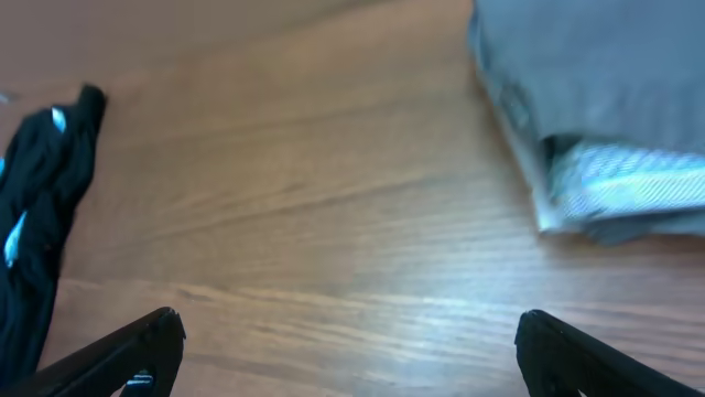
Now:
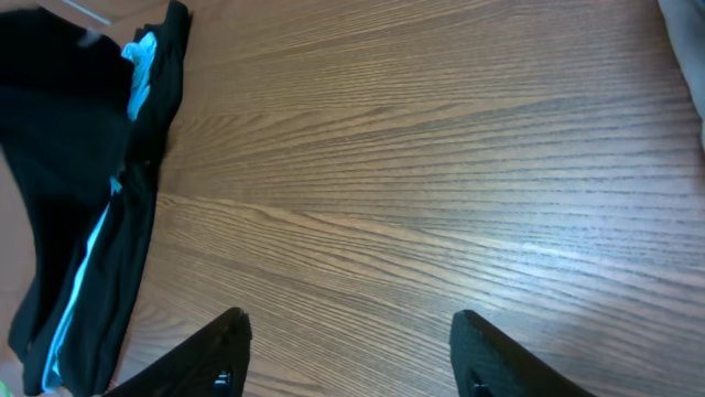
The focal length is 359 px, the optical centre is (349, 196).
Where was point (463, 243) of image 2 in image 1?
[374, 302]
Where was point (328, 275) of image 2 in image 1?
[253, 348]
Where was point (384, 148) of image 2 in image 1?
[300, 221]
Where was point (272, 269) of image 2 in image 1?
[194, 350]
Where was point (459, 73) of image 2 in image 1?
[360, 155]
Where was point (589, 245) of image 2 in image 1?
[472, 293]
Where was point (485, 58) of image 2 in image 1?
[379, 144]
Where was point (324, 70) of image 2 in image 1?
[242, 152]
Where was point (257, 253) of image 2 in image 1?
hidden
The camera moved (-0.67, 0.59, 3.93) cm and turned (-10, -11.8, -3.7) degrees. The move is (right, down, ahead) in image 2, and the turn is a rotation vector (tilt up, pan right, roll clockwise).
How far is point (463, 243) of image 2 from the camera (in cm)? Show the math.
In image 1: (374, 302)
Lens distortion: small
With the camera's turn undone = (374, 302) rotated by (10, 11.8, 3.7) degrees = (443, 243)
Shift in x = 443 - 463 = -20 px
Pixels from centre = 443 - 349 = 94 px
Depth = (focal length · move right - pixels from centre · move ahead) / shift = (359 · (-0.67) - 94 · 3.93) / (-20) = (-240.53 - 369.42) / (-20) = -609.95 / (-20) = 30.5 cm
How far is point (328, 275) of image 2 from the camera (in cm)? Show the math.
In image 1: (253, 348)
Lens distortion: small
With the camera's turn undone = (253, 348) rotated by (10, 11.8, 3.7) degrees = (325, 271)
Shift in y = 271 - 275 = -4 px, too small to triangulate
Estimated depth ≈ 36.4 cm
